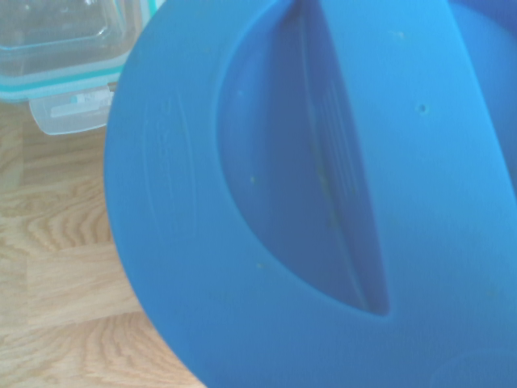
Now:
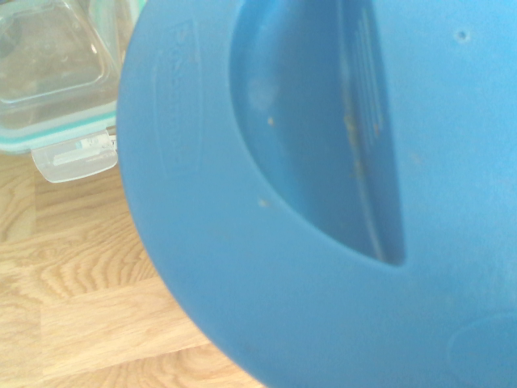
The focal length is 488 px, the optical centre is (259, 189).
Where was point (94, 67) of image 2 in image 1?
[96, 21]
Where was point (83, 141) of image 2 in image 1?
[79, 96]
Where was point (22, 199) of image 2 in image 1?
[9, 149]
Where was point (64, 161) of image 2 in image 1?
[61, 113]
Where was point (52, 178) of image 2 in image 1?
[48, 130]
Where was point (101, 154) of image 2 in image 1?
[99, 110]
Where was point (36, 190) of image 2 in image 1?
[24, 141]
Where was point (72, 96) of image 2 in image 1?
[71, 48]
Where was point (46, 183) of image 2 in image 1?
[37, 135]
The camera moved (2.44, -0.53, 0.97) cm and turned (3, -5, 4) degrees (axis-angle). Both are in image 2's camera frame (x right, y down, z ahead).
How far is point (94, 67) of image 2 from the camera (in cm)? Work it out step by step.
Same point in image 1: (96, 21)
Lens distortion: small
With the camera's turn undone = (96, 21) rotated by (-3, 5, -4) degrees = (134, 63)
Disparity in x = 134 − 94 = 40 px
Pixels from centre = 134 − 259 = -125 px
Depth = (focal length × move right − pixels from centre × move ahead) / disparity = (488 × 2.44 − (-125) × 0.97) / 40 = (1190.72 − (-121.25)) / 40 = 1311.97 / 40 = 32.8 cm
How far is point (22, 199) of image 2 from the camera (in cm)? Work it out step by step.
Same point in image 1: (9, 149)
Lens distortion: small
With the camera's turn undone = (9, 149) rotated by (-3, 5, -4) degrees = (60, 191)
Disparity in x = 60 − 22 = 38 px
Pixels from centre = 60 − 259 = -199 px
Depth = (focal length × move right − pixels from centre × move ahead) / disparity = (488 × 2.44 − (-199) × 0.97) / 38 = (1190.72 − (-193.03)) / 38 = 1383.75 / 38 = 36.4 cm
